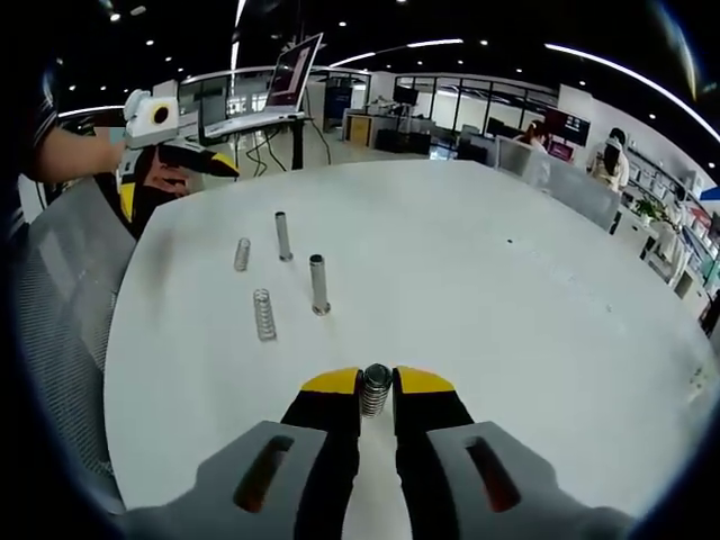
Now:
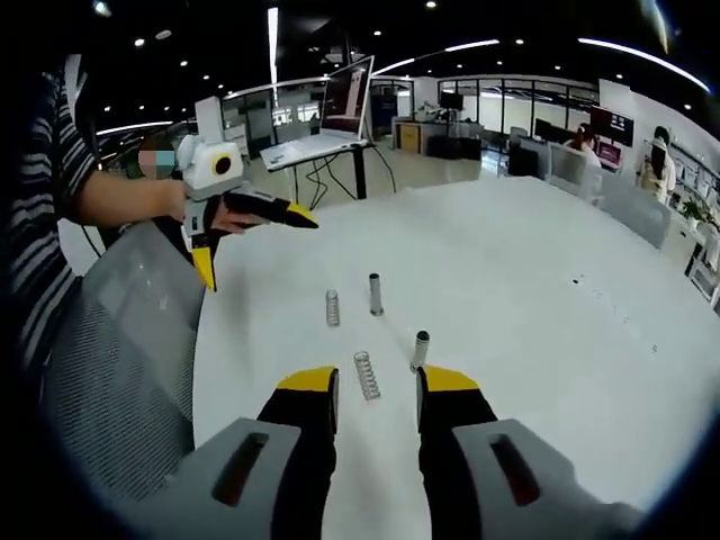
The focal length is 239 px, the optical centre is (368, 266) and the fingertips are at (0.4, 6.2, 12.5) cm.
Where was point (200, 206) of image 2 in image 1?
[135, 153]
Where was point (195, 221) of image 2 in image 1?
[128, 165]
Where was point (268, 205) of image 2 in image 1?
[195, 156]
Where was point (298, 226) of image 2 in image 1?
[220, 176]
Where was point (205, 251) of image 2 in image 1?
[130, 186]
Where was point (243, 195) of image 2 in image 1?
[176, 147]
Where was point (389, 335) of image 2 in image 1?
[296, 280]
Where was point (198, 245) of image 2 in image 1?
[126, 182]
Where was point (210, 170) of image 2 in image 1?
[149, 119]
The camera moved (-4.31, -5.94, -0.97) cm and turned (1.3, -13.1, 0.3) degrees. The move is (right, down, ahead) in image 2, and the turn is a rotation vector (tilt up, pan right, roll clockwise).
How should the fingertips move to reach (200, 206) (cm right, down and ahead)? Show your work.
Match in image 1: (135, 153)
Lens distortion: too large to triangulate
Estimated depth ≈ 22.5 cm
Right of the camera ≈ -19.9 cm
Down from the camera ≈ -7.1 cm
From the fingertips = (right, down, depth) − fingertips = (-19.9, -7.1, 22.5) − (0.4, 6.2, 12.5) = (-20.3, -13.3, 10.0) cm
Between the fingers? no
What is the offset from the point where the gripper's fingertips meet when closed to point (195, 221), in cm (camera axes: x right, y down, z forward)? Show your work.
Match in image 1: (128, 165)
Lens distortion: too large to triangulate
Estimated depth ≈ 21.1 cm
Right of the camera ≈ -19.4 cm
Down from the camera ≈ -5.1 cm
From the fingertips = (right, down, depth) − fingertips = (-19.4, -5.1, 21.1) − (0.4, 6.2, 12.5) = (-19.8, -11.3, 8.6) cm
Between the fingers? no
